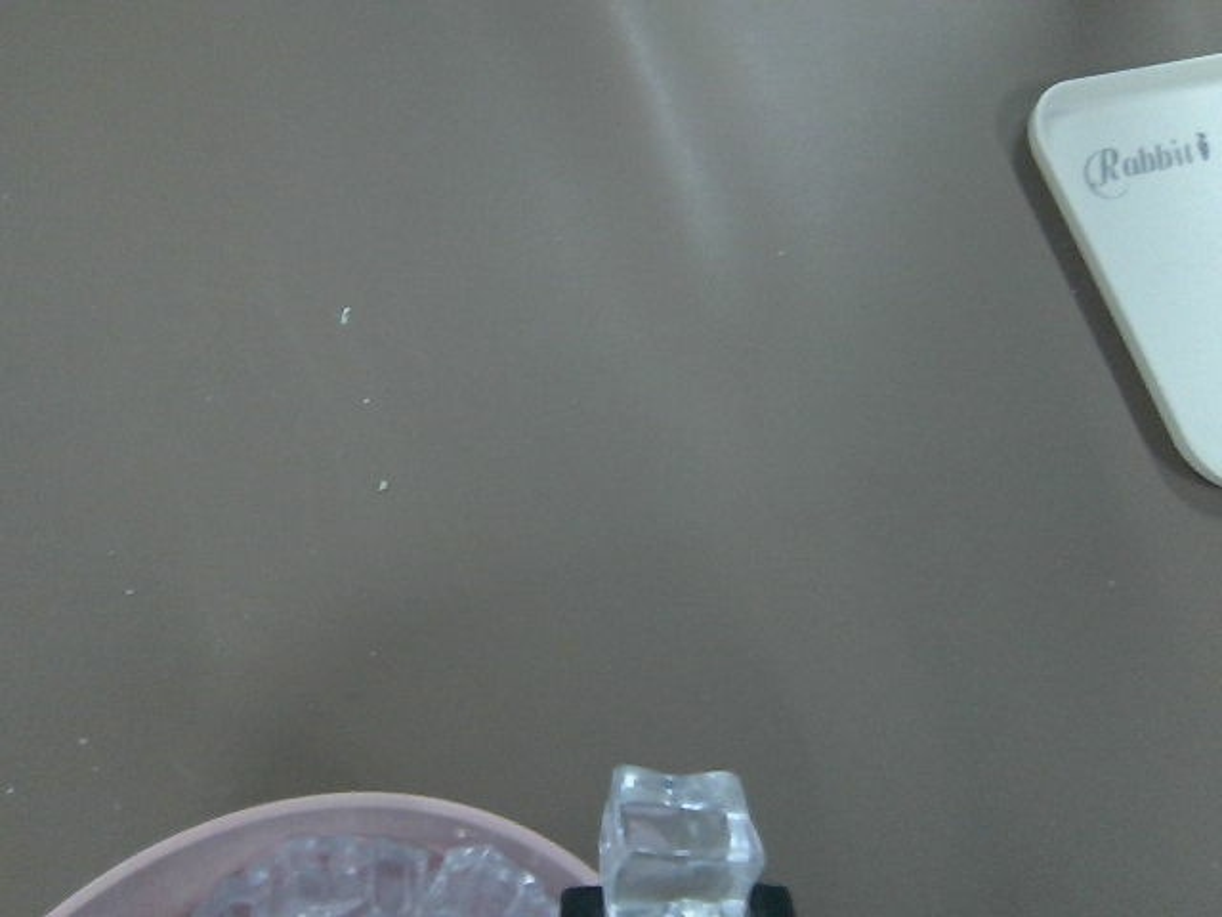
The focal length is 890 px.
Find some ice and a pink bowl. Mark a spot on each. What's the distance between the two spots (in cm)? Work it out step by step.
Ice: at (680, 851), depth ≈ 15.6 cm
Pink bowl: at (167, 877), depth ≈ 21.8 cm
Difference in the image plane ≈ 12.6 cm
Depth difference = 21.8 - 15.6 = 6.2 cm
Total distance = sqrt(difference in the image plane^2 + depth difference^2) = sqrt(12.6^2 + 6.2^2) = 14.0 cm
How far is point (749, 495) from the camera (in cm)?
36.5
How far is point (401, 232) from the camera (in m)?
0.370
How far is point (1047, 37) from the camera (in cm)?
47.4
